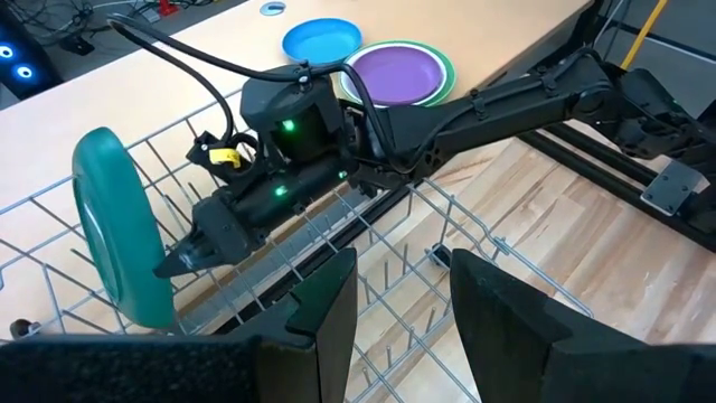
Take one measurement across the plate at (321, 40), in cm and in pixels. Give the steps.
True size: about 19.5 cm
Edges: (282, 45), (361, 37)
Apparent size = sqrt((361 - 282)^2 + (45 - 37)^2) = 79 px
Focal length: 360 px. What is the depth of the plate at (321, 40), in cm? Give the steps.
Depth = focal length * true size / apparent size = 360 * 19.5 / 79 = 88.9 cm
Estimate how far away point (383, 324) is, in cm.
50.6
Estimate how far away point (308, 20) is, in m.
0.98
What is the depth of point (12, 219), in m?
0.63
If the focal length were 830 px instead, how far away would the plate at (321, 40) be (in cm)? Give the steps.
Depth = focal length * true size / apparent size = 830 * 19.5 / 79 = 204.9 cm
